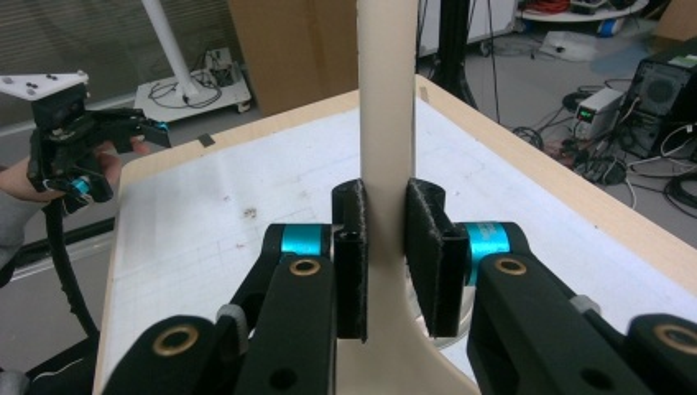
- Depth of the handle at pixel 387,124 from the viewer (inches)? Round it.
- 4 in.
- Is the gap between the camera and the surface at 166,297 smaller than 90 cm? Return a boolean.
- true
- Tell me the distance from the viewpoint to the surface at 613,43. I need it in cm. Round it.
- Its depth is about 224 cm.
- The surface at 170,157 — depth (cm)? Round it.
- Roughly 60 cm.
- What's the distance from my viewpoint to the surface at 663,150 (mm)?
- Roughly 1367 mm.
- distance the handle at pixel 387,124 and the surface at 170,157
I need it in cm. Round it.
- Around 60 cm.
